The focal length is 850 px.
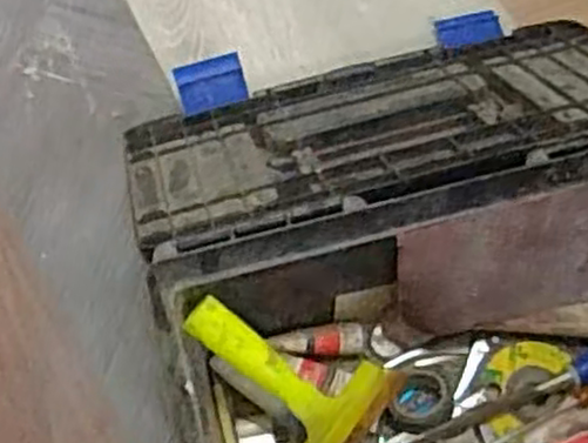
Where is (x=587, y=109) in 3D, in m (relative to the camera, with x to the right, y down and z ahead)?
(0.203, -0.077, 0.588)

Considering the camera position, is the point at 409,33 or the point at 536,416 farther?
the point at 409,33

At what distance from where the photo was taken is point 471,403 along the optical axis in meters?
0.597

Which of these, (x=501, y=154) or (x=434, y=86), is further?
(x=434, y=86)

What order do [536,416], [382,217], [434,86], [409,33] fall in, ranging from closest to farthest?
1. [382,217]
2. [536,416]
3. [434,86]
4. [409,33]

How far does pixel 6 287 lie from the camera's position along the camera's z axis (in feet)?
2.156

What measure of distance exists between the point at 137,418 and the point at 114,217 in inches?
6.36

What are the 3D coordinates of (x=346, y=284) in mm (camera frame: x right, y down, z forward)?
(36, 43, 578)

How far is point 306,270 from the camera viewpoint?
550 millimetres

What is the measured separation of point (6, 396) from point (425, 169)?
346 millimetres

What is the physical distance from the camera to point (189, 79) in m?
0.701

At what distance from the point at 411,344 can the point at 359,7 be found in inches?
12.70

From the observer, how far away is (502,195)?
1.758 feet

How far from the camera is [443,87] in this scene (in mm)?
670

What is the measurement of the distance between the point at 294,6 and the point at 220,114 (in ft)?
0.504

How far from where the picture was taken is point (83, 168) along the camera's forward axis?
696 mm

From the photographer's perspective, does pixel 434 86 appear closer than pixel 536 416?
No

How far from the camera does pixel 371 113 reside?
0.659m

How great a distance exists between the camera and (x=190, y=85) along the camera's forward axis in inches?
27.66

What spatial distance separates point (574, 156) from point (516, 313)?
0.119 m

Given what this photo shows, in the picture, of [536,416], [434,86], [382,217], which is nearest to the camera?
[382,217]

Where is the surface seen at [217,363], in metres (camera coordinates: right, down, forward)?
(-0.054, 0.101, 0.600)

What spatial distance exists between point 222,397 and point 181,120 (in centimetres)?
23.0
